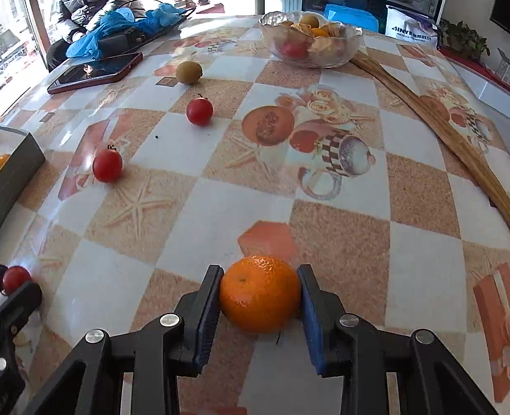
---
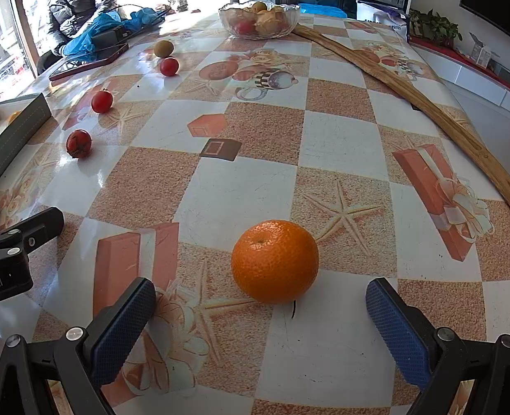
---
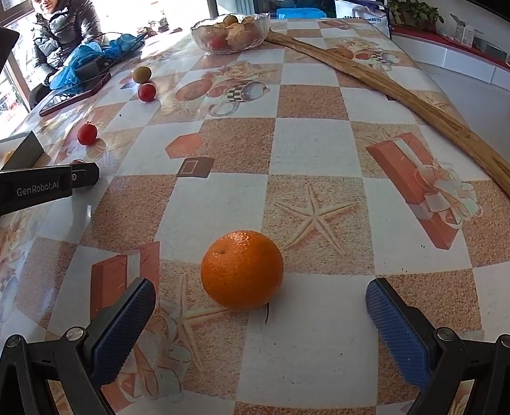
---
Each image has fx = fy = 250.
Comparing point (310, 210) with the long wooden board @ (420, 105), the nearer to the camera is point (310, 210).
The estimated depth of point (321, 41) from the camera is 0.331 m.
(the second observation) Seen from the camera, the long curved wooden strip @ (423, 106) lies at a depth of 0.191 m.
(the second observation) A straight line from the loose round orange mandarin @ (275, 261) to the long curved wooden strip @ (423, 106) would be 0.216 m long.
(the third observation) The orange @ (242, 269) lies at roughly 0.095 m from the camera.
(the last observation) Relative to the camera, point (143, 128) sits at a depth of 0.221 m.
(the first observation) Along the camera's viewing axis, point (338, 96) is 0.220 m out.
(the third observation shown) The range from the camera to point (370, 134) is 0.178 m.
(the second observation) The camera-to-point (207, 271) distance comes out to 0.118 m.
